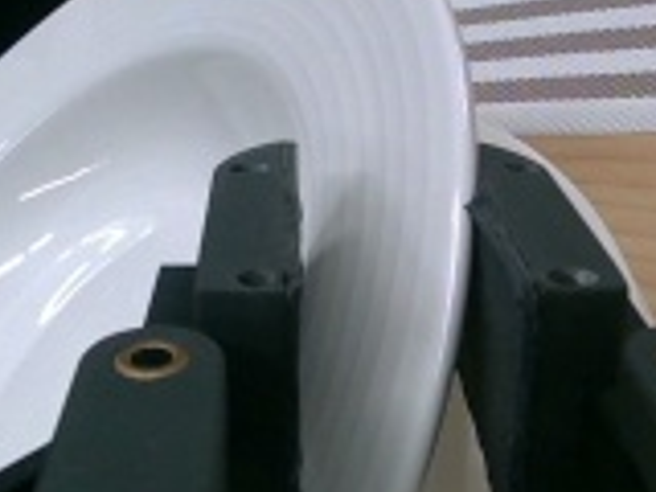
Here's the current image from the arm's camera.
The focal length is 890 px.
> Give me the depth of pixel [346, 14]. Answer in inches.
5.3 inches
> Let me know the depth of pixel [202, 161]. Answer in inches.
7.6 inches
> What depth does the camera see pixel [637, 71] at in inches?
9.6 inches
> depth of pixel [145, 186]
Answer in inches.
8.0 inches
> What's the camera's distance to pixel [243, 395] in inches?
3.0 inches
